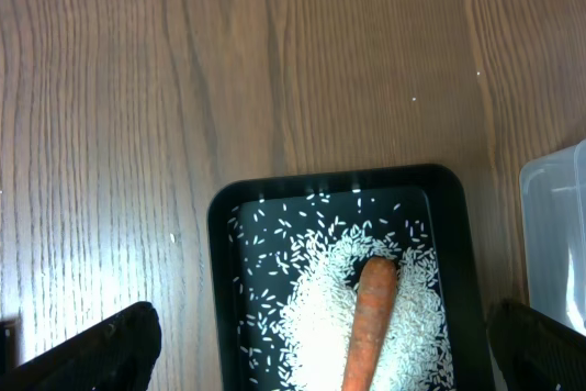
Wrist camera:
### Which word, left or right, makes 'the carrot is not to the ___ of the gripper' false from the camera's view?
Right

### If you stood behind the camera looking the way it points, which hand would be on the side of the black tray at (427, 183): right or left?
Right

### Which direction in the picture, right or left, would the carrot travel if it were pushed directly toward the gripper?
Left

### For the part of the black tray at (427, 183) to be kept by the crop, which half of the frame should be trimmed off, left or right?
Left

